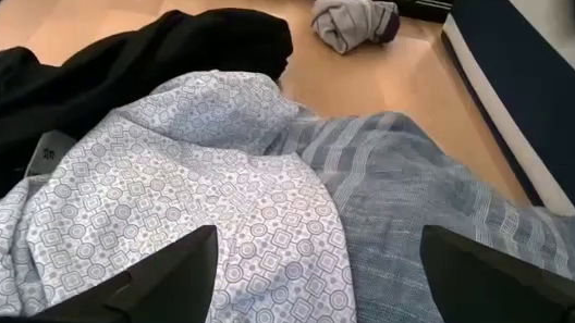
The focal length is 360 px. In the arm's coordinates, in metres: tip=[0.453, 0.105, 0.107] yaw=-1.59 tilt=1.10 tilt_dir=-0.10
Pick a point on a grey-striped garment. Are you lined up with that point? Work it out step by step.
Grey-striped garment: pixel (401, 187)
Going straight down, the gripper lands at: (301, 290)
Offset right in the picture ~ 0.052 m
Offset up in the picture ~ 0.057 m
Picture right, in the arm's axes = (cos(yaw), sin(yaw)) = (cos(-1.59), sin(-1.59)) = (-0.019, -1.000)
Picture up, in the arm's axes = (-sin(yaw), cos(yaw)) = (1.000, -0.019)
Move = offset right * picture right + offset up * picture up = 0.052 * (-0.019, -1.000) + 0.057 * (1.000, -0.019) = (0.056, -0.053) m
Goal = tip + move = (0.453, 0.105) + (0.056, -0.053) = (0.509, 0.052) m
Length of the move = sqrt(0.056**2 + (-0.053)**2) = 0.077 m
Lined up (within 0.02 m)? 0.077 >= 0.02, so no
